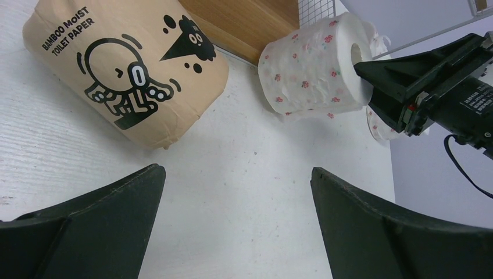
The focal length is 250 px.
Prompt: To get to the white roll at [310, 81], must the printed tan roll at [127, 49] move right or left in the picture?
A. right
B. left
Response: A.

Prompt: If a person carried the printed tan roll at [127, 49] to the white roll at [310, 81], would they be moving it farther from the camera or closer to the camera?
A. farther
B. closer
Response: A.

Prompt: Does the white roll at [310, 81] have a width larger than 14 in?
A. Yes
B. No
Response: B.

